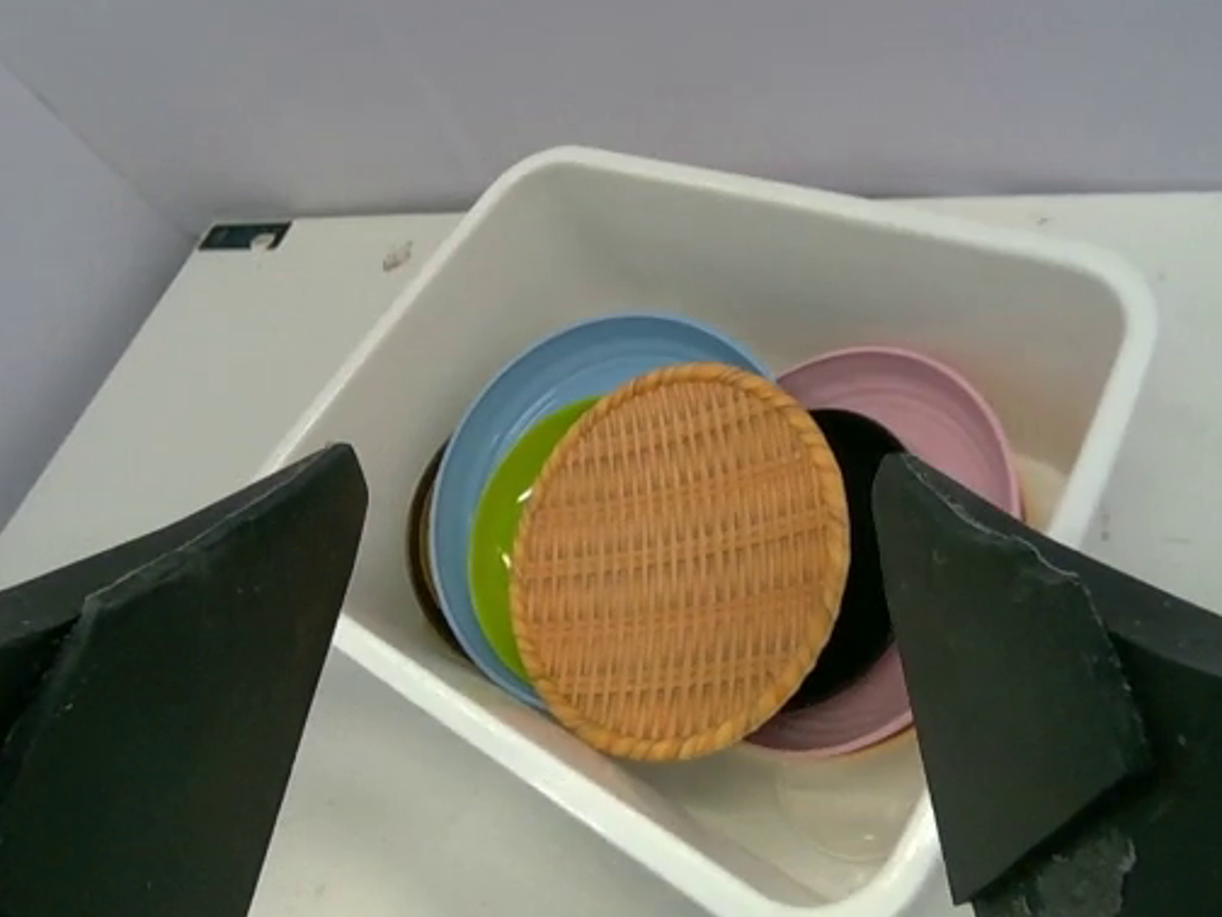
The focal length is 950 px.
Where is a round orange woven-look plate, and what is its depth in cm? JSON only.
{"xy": [684, 525], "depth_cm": 43.5}
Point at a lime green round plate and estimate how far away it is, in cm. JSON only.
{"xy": [505, 496], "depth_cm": 49.1}
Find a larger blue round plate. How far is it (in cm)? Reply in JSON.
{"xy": [583, 362], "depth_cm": 50.6}
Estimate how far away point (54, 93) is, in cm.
83.1
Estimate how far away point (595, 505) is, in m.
0.46
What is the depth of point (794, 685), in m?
0.37
